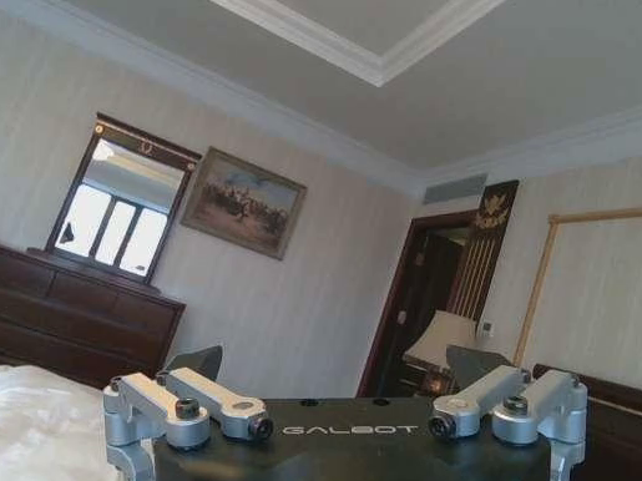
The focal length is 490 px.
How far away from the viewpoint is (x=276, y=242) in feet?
12.203

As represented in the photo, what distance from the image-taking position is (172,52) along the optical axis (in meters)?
3.368

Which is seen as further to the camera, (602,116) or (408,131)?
(408,131)

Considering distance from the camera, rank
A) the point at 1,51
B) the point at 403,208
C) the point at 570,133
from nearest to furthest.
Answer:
the point at 570,133 < the point at 1,51 < the point at 403,208

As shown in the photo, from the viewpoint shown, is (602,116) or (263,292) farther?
(263,292)

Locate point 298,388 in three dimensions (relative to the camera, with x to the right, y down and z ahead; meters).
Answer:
(-0.171, 1.127, 3.734)

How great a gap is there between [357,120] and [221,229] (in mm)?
1264

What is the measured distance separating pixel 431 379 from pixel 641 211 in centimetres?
131.8

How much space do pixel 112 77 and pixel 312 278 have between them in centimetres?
202.5

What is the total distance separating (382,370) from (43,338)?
237.2cm

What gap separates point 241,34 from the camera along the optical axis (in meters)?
2.871

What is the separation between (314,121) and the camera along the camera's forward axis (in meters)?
3.798

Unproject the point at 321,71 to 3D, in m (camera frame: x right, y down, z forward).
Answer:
(0.000, -1.040, 3.029)

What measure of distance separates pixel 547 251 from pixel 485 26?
3.947 feet

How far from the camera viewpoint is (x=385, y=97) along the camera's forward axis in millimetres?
3101

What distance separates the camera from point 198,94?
3.537 m

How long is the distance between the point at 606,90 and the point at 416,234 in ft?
6.158

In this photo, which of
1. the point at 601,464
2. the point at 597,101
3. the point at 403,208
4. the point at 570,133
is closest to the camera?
the point at 601,464

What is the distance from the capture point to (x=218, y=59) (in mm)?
3263

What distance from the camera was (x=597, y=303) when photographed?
88.67 inches

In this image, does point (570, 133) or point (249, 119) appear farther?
point (249, 119)

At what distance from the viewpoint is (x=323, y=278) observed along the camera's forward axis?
151.52 inches

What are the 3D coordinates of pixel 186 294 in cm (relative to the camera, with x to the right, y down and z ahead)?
(-95.6, 38.6, 346.9)
